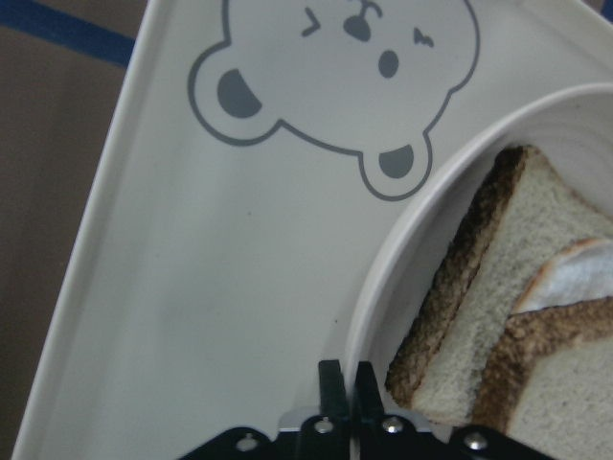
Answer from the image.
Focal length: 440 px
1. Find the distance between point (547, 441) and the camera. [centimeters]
roughly 18.2 centimeters
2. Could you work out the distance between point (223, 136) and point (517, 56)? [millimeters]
roughly 134 millimeters
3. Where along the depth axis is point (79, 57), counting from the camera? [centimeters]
roughly 13.2 centimeters
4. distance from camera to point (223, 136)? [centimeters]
roughly 14.9 centimeters
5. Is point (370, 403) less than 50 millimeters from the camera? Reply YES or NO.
NO
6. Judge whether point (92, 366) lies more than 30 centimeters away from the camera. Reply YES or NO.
NO
